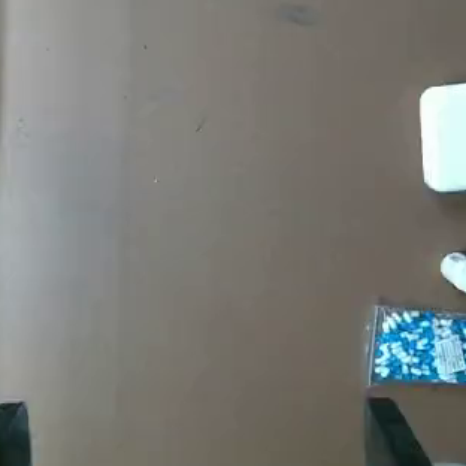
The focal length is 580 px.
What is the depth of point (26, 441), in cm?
14.6
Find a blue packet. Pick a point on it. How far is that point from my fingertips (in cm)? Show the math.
Where the fingertips would meet: pixel (201, 405), depth ≈ 15.6 cm
Blue packet: pixel (418, 345), depth ≈ 64.5 cm
Ahead = object depth - fingertip depth = 64.5 - 15.6 = 48.9 cm
Right of the fingertips ≈ 21.6 cm
Down from the fingertips ≈ 10.5 cm
Straight-line distance = √(ahead² + right² + down²) = √(48.9² + 21.6² + 10.5²) = 54.5 cm
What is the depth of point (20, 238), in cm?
63.7
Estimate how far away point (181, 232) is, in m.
0.635
